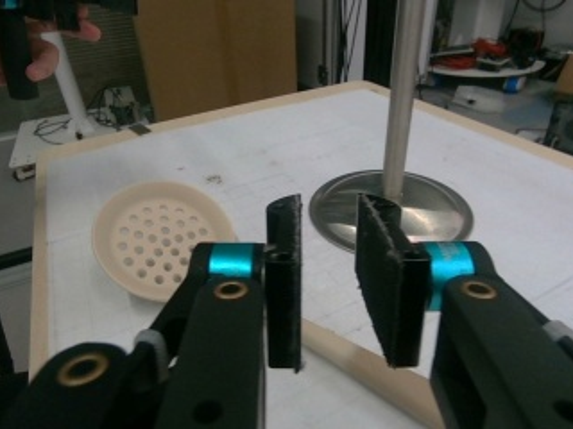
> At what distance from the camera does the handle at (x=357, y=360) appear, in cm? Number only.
22.1
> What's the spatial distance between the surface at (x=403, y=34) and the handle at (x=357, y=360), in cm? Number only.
22.2
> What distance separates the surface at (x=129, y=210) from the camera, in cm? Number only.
29.8
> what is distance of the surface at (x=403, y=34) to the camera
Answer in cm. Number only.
27.4
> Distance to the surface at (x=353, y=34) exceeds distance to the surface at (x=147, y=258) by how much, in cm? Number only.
108.8
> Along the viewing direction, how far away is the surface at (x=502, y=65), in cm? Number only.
263.1
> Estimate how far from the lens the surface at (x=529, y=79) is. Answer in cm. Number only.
282.7
